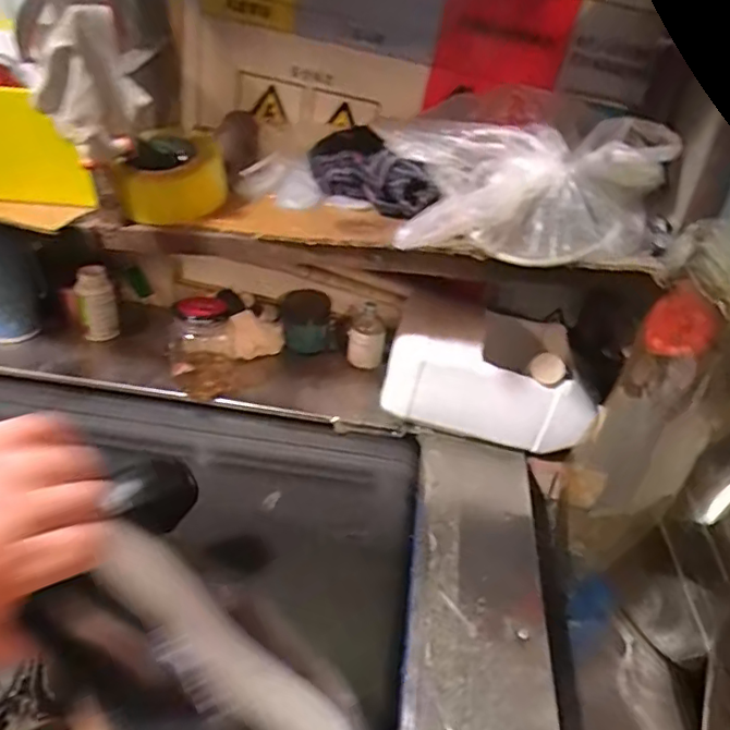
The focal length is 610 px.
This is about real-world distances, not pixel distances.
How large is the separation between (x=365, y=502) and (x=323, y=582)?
0.134 meters

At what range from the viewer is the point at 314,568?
2.040 ft

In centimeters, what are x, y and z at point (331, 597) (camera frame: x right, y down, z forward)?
(-3.3, 22.9, 60.4)

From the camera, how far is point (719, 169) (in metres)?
0.556

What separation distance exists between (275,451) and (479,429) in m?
0.264

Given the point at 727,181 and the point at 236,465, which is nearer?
the point at 727,181

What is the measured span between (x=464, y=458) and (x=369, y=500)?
13.6 cm

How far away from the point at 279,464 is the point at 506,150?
1.469ft

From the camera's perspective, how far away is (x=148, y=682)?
0.304m

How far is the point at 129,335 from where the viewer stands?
936 millimetres

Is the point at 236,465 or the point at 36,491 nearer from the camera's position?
the point at 36,491

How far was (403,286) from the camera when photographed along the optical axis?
0.929m

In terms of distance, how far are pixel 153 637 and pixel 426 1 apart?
2.360ft

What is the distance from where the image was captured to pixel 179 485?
1.779 ft

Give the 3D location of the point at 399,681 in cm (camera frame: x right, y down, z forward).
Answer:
(3.0, 27.9, 54.1)

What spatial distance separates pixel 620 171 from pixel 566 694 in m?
0.522

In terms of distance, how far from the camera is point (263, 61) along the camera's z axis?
2.662ft

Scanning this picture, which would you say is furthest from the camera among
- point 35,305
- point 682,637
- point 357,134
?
point 35,305

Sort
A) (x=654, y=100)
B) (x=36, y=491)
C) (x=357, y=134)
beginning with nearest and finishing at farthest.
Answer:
(x=36, y=491)
(x=654, y=100)
(x=357, y=134)

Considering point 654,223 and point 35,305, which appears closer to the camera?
point 654,223

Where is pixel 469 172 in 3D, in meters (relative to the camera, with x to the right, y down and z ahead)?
(0.106, -0.195, 0.624)

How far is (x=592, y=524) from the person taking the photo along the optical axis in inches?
29.99

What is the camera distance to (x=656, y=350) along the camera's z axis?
62.5 cm
